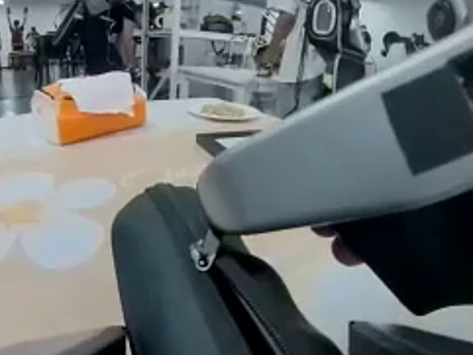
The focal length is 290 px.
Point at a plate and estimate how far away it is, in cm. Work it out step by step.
Location: (197, 108)
Edge pixels: (189, 106), (257, 116)
Size in the image = √((257 - 189)² + (116 - 106)²) = 69 px
Actual size ≈ 14.5 cm
Depth = focal length × actual size / size in the image = 290 × 14.5 / 69 = 60.9 cm
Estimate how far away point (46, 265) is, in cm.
17.7
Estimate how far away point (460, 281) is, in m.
0.10
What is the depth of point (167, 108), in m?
0.60
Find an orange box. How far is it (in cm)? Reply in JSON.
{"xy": [65, 126], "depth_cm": 36.1}
